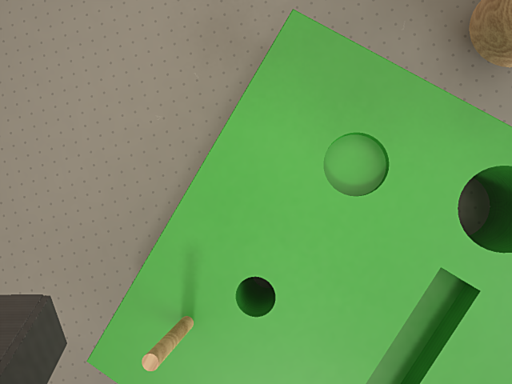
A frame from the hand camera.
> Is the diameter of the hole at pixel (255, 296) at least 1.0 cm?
Yes.
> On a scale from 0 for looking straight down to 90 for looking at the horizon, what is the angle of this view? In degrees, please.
8
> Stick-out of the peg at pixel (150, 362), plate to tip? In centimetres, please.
4.2
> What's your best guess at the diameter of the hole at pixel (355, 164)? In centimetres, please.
2.8
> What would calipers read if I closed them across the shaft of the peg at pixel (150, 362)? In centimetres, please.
0.6
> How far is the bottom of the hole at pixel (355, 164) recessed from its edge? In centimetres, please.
0.6
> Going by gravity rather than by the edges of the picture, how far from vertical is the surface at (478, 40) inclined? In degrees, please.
0
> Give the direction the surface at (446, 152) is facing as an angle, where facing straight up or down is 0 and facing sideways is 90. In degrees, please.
0
